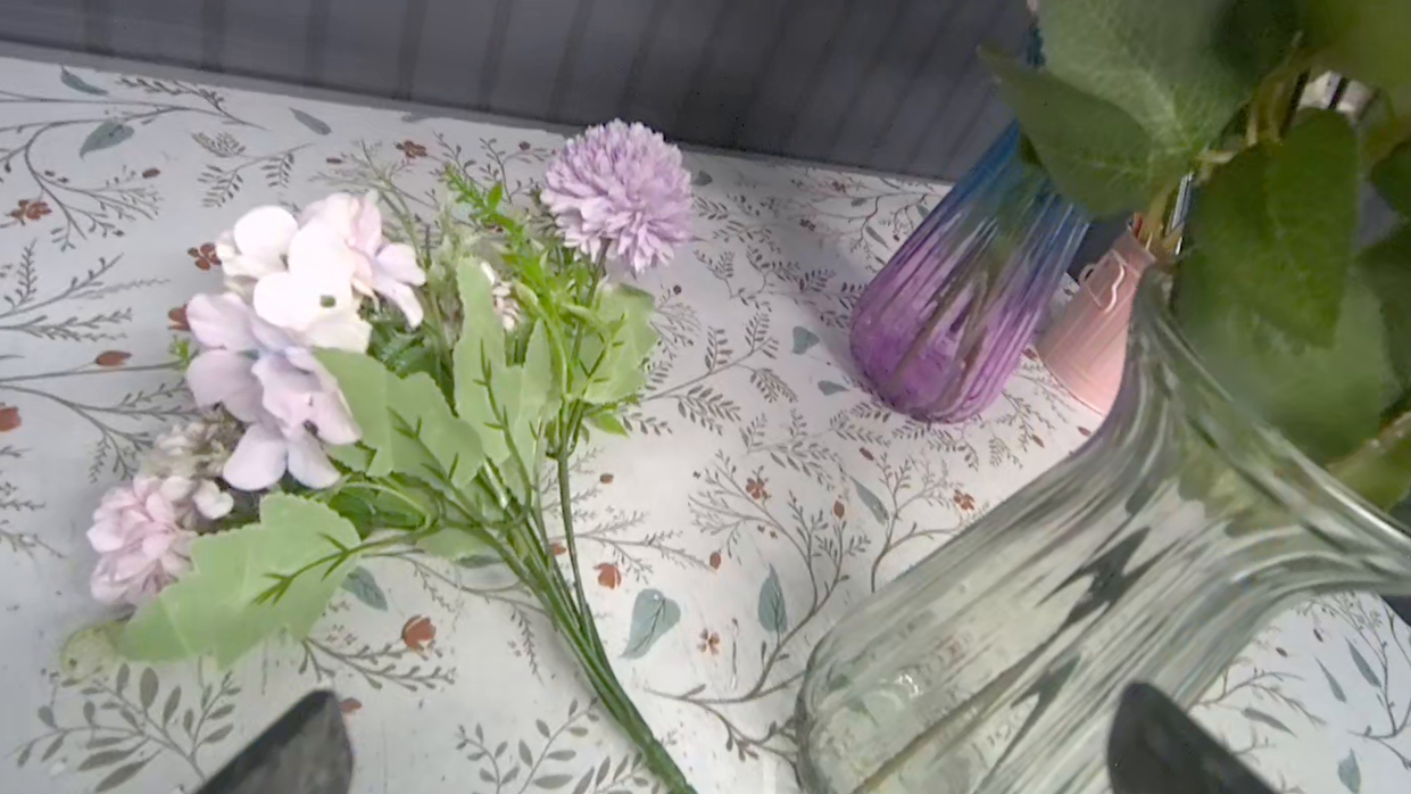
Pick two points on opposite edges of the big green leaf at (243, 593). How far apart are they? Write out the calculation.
Actual size ≈ 4.0 cm
Opposite edges: (191, 551), (296, 636)
Size in pixels = √((296 − 191)² + (636 − 551)²) = 135 px
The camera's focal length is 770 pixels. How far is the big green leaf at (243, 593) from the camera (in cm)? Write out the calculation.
Depth = focal length × actual size ÷ size in pixels = 770 × 4.0 ÷ 135 = 22.8 cm
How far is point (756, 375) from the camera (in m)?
0.460
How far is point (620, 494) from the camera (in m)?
0.357
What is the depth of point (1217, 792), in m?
0.074
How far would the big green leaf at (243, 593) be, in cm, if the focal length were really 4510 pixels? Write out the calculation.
Depth = focal length × actual size ÷ size in pixels = 4510 × 4.0 ÷ 135 = 133.6 cm
